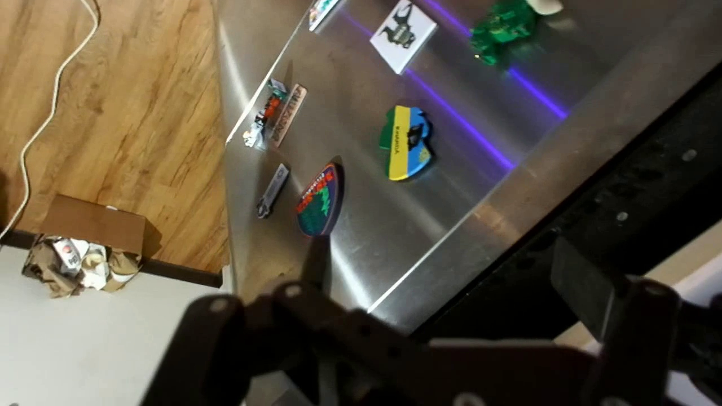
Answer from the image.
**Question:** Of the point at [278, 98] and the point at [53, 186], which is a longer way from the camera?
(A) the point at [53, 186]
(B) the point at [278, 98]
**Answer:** A

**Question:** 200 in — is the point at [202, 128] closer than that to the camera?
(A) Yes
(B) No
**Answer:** A

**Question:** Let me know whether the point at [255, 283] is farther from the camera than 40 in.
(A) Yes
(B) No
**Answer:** B

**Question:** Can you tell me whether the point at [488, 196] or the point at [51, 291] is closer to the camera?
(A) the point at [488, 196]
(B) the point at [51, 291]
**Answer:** A

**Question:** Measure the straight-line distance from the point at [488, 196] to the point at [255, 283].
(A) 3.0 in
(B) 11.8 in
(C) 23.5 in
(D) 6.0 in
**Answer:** B

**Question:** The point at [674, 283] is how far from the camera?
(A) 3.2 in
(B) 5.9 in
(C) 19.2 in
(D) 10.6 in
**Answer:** D

